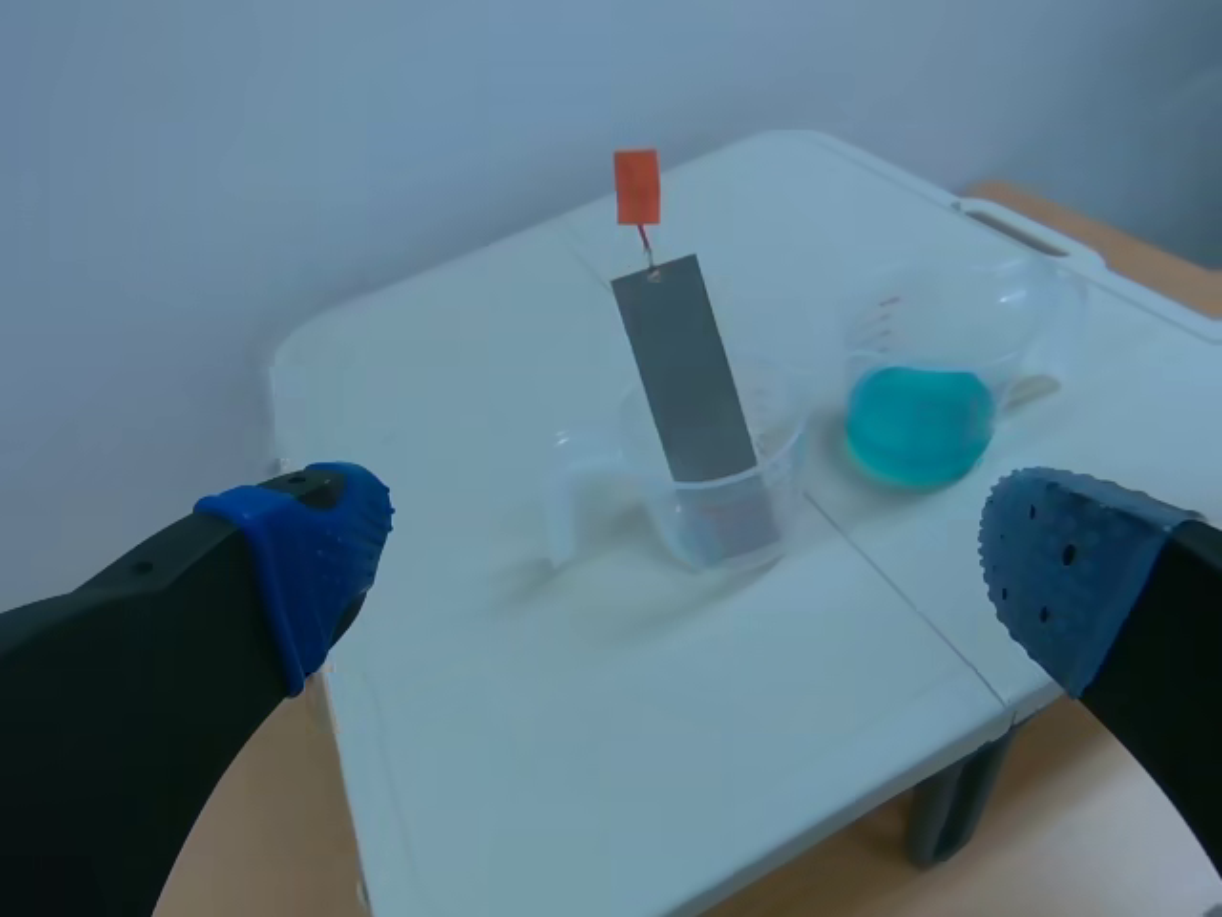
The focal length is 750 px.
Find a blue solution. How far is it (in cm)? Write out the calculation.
Position in the image: (919, 425)
Edges: (846, 422), (991, 433)
Span in pixels = sqrt((991 - 846)**2 + (433 - 422)**2) = 145 px
Physical span ~ 7.3 cm
Distance = focal length * physical span / span in pixels = 750 * 7.3 / 145 = 37.8 cm
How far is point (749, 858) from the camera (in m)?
0.30
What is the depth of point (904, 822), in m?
0.48
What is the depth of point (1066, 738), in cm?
50.8
